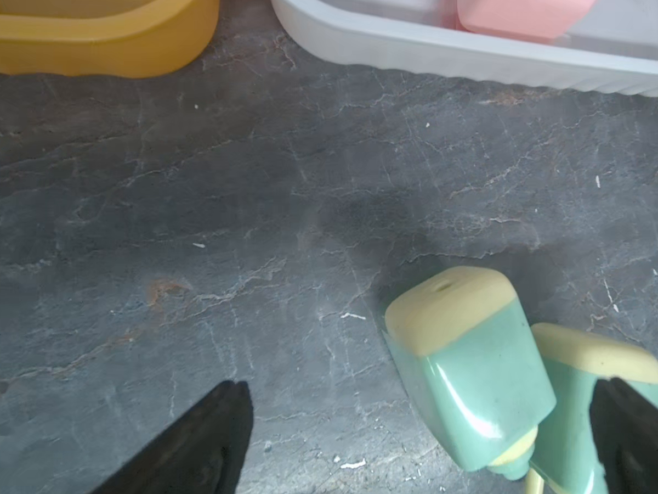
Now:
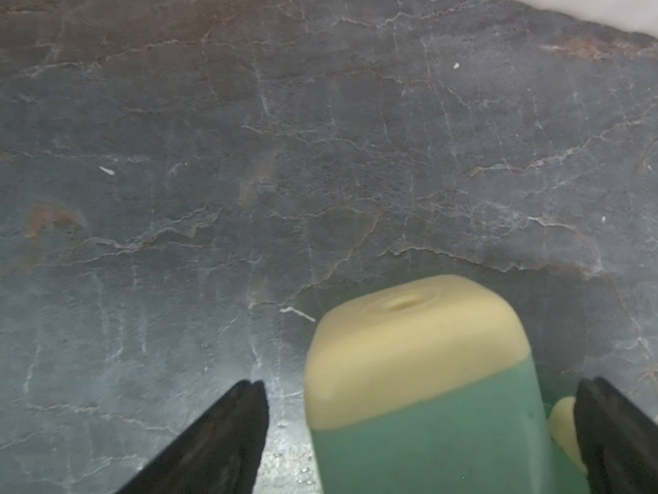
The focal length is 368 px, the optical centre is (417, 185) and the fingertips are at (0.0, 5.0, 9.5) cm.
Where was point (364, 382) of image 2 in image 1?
[442, 329]
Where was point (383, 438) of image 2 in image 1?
[456, 354]
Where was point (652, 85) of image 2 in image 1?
[551, 116]
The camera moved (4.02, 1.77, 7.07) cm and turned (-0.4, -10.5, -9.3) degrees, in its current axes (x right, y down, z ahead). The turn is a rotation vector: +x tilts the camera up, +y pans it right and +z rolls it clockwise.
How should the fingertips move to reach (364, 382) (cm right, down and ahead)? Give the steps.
Same point in image 1: (442, 329)
Lens distortion: small
Without the rotation = (442, 329) rotated by (0.4, 10.5, 9.3) degrees = (487, 337)
Shift in x = 487 − 364 = 123 px
Pixels from centre = 487 − 417 = 70 px
Depth = (focal length × move right − pixels from centre × move ahead) ÷ shift = (368 × 4.02 − 70 × 7.07) ÷ 123 = (1479.36 − 494.9) ÷ 123 = 984.46 ÷ 123 = 8.0 cm
Right of the camera ≈ -1.2 cm
Down from the camera ≈ 4.0 cm
Offset = (right, down, depth) − fingertips = (-1.2, 4.0, 8.0) − (0.0, 5.0, 9.5) = (-1.2, -1.0, -1.5) cm
Between the fingers? maybe
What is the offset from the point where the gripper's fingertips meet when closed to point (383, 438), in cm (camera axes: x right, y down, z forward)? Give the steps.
Same point in image 1: (456, 354)
Lens distortion: small
Without the rotation = (456, 354) rotated by (0.4, 10.5, 9.3) degrees = (497, 366)
Shift in x = 497 − 383 = 114 px
Pixels from centre = 497 − 417 = 80 px
Depth = (focal length × move right − pixels from centre × move ahead) ÷ shift = (368 × 4.02 − 80 × 7.07) ÷ 114 = (1479.36 − 565.6) ÷ 114 = 913.76 ÷ 114 = 8.0 cm
Right of the camera ≈ -0.7 cm
Down from the camera ≈ 5.1 cm
Offset = (right, down, depth) − fingertips = (-0.7, 5.1, 8.0) − (0.0, 5.0, 9.5) = (-0.7, 0.1, -1.5) cm
Between the fingers? yes
